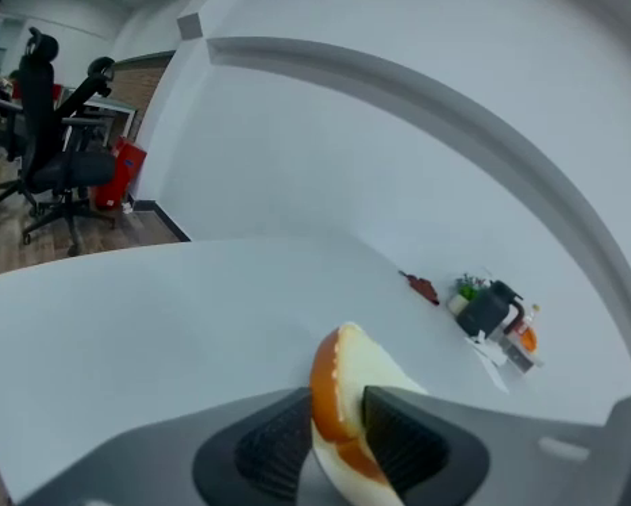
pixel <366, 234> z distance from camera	89.1 centimetres
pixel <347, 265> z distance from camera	45.5 centimetres
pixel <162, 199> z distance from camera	151.4 centimetres
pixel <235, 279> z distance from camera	20.0 centimetres
